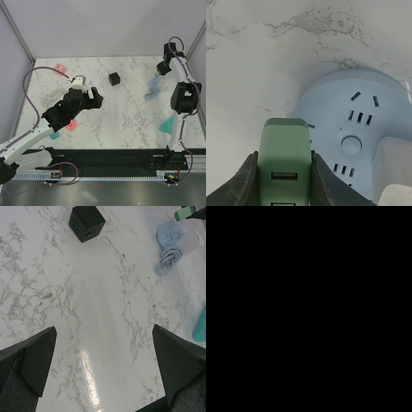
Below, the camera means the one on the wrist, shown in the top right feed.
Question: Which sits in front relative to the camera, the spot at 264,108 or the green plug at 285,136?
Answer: green plug at 285,136

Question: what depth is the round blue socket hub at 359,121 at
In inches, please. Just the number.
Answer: 7.4

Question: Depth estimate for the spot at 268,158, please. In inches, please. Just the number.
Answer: 4.9

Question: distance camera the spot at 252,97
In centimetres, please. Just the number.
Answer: 23.8

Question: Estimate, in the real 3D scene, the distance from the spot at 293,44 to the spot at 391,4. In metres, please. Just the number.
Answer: 0.075

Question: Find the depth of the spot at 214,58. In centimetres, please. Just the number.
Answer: 23.4

